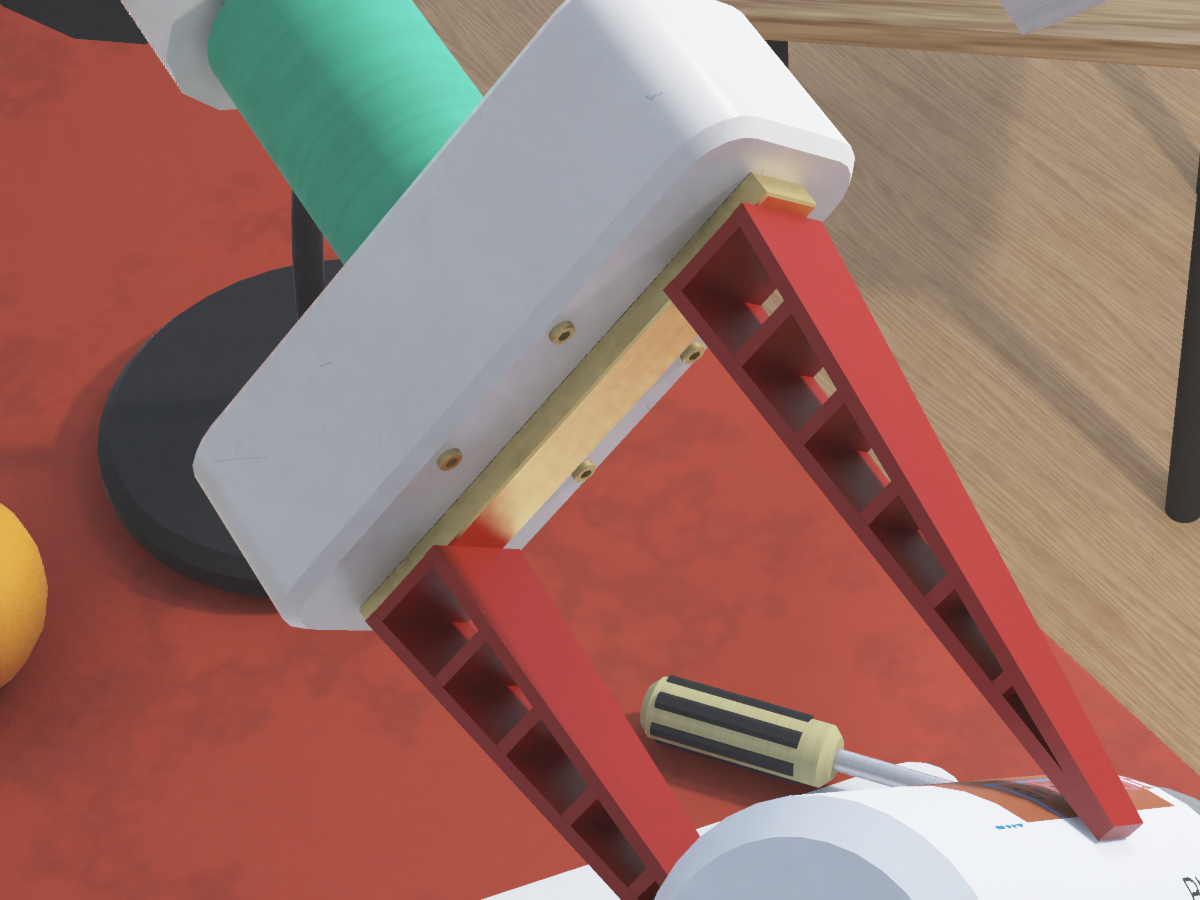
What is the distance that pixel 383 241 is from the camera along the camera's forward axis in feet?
1.678

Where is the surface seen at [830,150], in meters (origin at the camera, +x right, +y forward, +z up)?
(0.042, 0.500, 0.055)

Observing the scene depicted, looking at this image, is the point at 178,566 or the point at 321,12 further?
the point at 178,566

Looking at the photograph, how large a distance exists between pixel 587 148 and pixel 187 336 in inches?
19.57

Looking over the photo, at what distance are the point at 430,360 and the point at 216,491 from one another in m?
0.059

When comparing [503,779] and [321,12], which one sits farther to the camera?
[503,779]

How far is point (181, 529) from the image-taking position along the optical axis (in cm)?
89.4

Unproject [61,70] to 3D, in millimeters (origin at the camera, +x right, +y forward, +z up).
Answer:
(-218, 1107, 154)

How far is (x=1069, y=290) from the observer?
2.278 meters

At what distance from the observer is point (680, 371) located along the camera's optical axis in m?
0.533

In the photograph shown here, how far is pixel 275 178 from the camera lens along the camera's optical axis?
1.047 m

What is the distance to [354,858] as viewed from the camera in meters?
0.818

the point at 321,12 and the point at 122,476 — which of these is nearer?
the point at 321,12

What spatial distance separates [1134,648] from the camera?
6.568ft

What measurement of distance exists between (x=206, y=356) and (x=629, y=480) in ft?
0.513

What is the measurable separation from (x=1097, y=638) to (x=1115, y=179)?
1.727 ft

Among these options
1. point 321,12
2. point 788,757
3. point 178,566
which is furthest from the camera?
point 178,566

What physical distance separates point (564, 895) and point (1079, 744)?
1.219ft

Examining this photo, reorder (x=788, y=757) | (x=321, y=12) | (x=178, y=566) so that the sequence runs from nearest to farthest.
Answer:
(x=321, y=12) < (x=788, y=757) < (x=178, y=566)

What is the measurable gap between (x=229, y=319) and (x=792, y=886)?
0.586 meters

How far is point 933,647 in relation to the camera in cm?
85.8

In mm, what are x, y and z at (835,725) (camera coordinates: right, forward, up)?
(70, 818, -82)

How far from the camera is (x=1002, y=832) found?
1.395ft
